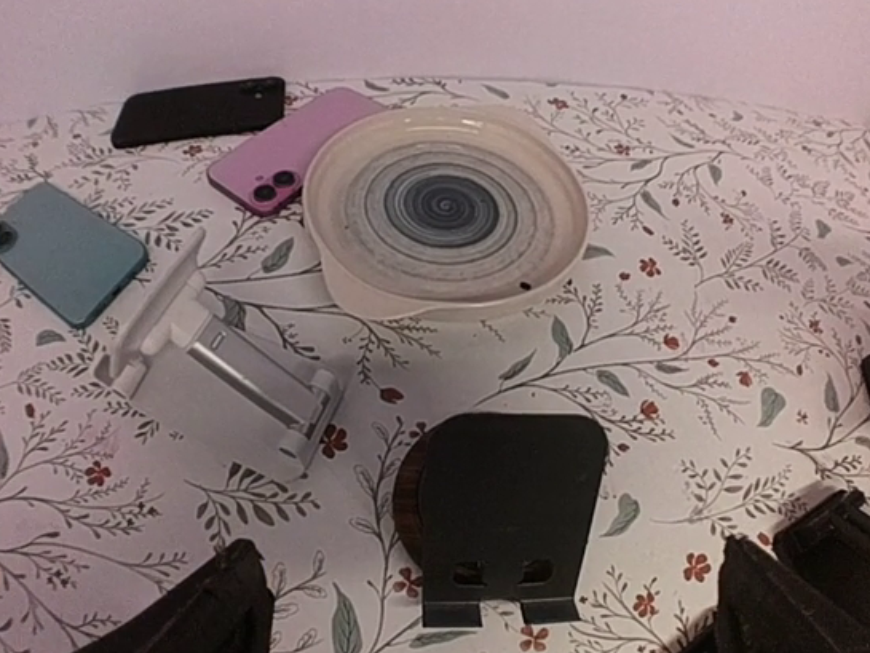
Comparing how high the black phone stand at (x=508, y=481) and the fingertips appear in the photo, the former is higher.
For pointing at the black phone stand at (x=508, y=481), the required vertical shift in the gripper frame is down.
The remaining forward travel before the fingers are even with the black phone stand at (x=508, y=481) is 8.5 cm.
